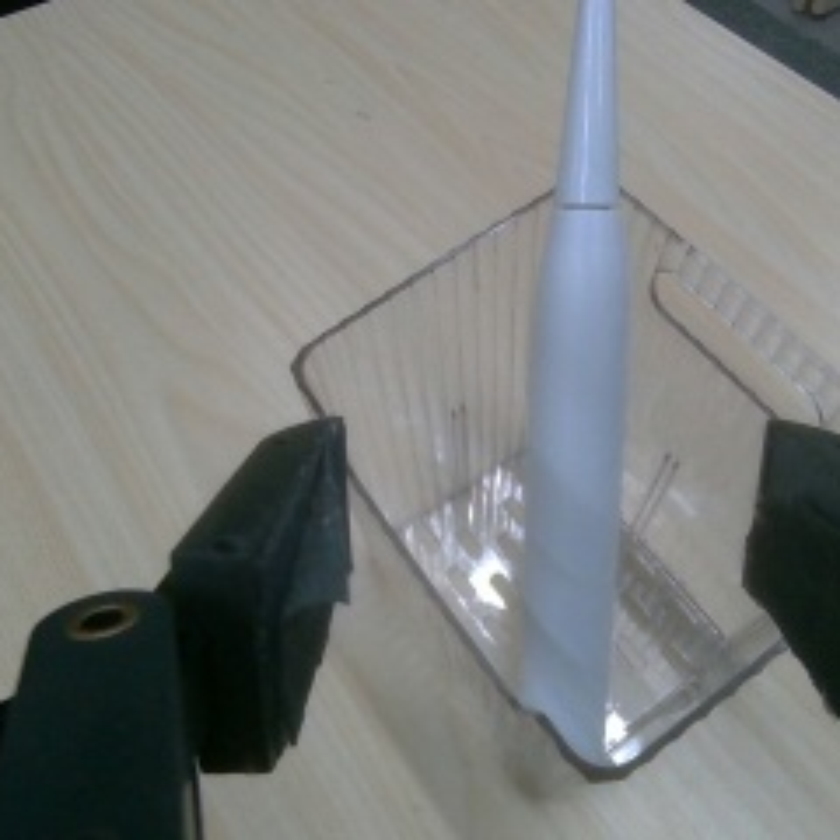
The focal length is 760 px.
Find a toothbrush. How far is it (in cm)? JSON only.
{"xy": [575, 404], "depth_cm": 18.1}
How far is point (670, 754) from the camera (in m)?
0.228
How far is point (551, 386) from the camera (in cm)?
18.2
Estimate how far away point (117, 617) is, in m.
0.066
